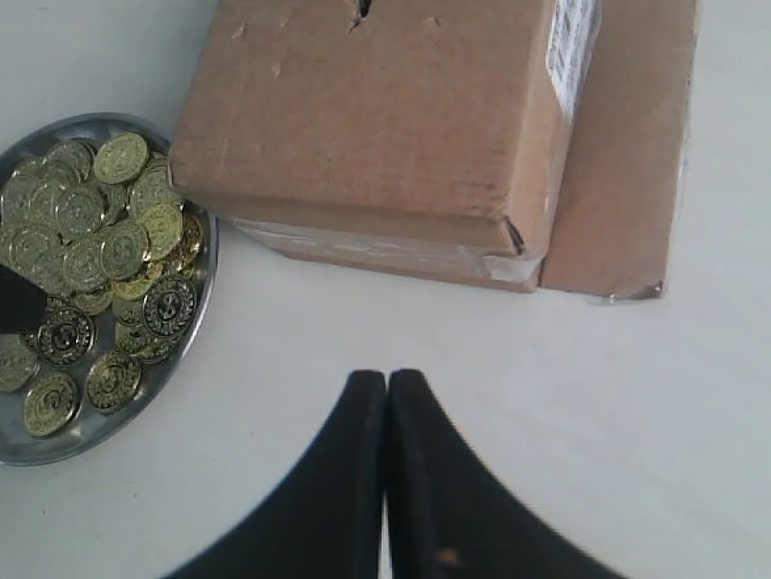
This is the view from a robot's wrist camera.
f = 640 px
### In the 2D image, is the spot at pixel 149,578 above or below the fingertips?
below

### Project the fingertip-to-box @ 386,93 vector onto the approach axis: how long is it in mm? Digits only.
133

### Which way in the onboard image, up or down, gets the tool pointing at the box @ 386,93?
up

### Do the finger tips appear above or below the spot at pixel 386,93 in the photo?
below

